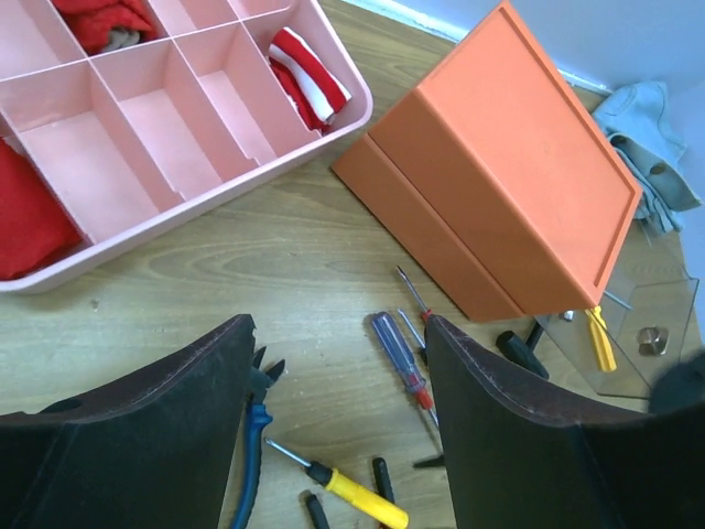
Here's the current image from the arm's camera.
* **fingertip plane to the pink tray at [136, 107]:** 24 cm
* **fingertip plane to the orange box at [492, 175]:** 18 cm
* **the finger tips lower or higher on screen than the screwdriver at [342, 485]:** higher
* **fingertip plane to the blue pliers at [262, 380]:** 7 cm
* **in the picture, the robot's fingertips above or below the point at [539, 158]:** below
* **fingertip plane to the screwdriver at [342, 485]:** 1 cm
